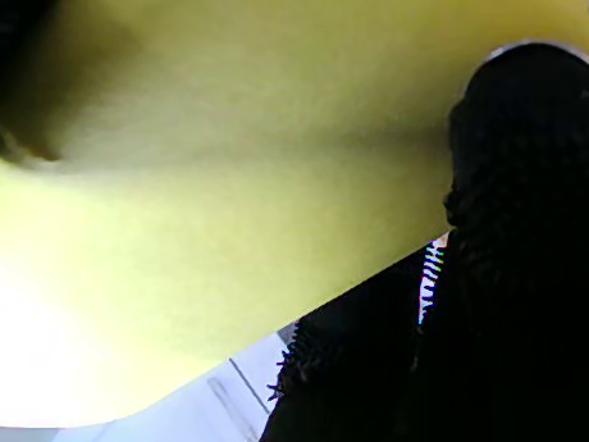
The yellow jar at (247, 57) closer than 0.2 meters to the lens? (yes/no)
yes
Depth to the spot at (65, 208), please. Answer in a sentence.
Relative to the camera, the spot at (65, 208) sits at a depth of 0.106 meters.
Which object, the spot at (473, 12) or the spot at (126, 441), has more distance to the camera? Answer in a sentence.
Comparing how far the spot at (473, 12) and the spot at (126, 441) are from the camera, the farther is the spot at (126, 441).
